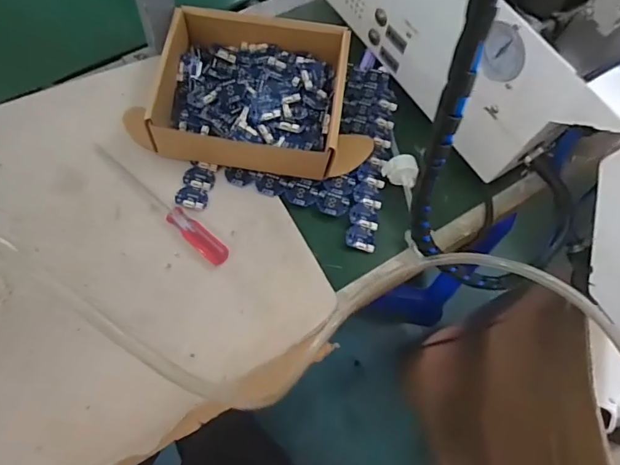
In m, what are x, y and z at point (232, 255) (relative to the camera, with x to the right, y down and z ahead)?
(-0.069, 0.020, 0.399)

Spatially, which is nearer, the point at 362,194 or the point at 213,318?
the point at 213,318

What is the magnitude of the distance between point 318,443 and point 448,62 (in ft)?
2.84

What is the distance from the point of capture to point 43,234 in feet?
1.25

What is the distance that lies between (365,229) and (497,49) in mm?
178

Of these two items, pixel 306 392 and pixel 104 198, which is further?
pixel 306 392

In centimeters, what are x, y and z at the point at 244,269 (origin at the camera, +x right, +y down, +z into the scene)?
(-5.8, 3.2, 39.6)

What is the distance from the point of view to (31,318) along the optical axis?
362mm

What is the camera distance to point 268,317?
15.10 inches

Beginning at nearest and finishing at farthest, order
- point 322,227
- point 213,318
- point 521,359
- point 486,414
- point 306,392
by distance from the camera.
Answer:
point 213,318, point 322,227, point 521,359, point 486,414, point 306,392

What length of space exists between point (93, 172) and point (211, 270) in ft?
0.47

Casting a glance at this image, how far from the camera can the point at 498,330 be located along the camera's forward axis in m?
0.69

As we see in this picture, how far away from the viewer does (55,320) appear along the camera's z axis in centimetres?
36.3

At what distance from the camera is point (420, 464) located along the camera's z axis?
1.04m

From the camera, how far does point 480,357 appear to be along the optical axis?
727 millimetres

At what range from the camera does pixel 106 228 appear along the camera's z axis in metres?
0.39

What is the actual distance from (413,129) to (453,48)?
3.65 inches

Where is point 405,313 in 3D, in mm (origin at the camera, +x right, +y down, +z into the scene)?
(234, 203, 1159)

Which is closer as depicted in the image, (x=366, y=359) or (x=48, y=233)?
(x=48, y=233)

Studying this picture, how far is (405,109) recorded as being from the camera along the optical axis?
476 millimetres

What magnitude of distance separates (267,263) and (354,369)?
30.53 inches

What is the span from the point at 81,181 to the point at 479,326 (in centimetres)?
61.4

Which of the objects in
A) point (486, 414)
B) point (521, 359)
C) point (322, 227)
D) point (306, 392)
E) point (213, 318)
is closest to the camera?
point (213, 318)
